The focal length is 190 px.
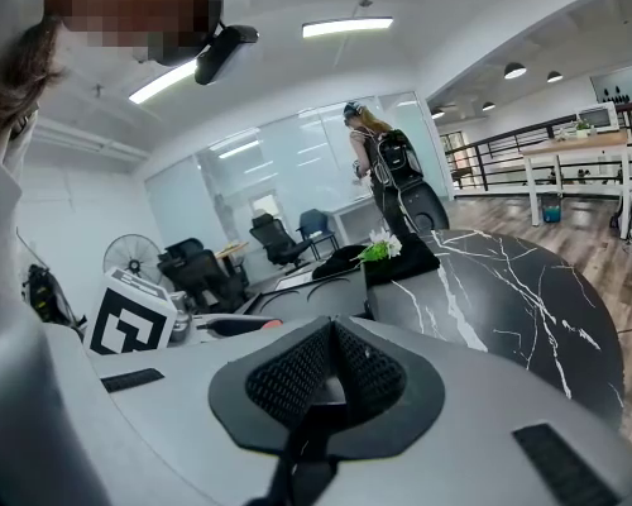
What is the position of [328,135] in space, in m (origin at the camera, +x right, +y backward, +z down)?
(0.171, -2.723, -1.891)

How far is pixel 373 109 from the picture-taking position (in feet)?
8.674

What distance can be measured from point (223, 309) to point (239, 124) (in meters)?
2.725

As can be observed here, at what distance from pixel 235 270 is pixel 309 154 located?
2037mm

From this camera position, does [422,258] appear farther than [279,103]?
No

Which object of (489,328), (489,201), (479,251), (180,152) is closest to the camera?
(489,328)

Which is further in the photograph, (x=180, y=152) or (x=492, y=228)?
(x=180, y=152)

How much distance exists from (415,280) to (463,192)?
13.120ft

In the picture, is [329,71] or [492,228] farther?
[329,71]

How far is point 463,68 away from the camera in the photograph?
1553 millimetres

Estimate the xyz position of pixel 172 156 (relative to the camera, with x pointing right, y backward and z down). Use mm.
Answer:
(-2451, -2554, -1521)

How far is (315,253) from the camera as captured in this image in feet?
9.204

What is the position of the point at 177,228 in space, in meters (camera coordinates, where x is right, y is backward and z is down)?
(-2.347, -2.860, -0.350)

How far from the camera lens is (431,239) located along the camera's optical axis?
20.00 inches

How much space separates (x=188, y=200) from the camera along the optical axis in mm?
2776

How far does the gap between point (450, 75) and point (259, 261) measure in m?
4.495

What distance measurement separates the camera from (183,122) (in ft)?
7.925

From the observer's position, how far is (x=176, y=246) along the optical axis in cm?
140.3

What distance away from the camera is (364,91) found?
8.345 ft

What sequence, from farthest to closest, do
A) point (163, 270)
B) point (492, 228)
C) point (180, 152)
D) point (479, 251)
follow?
point (180, 152), point (492, 228), point (163, 270), point (479, 251)

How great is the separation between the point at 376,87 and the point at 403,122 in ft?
2.752

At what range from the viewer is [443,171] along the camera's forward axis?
3.012 meters

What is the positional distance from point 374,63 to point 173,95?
368.6 cm
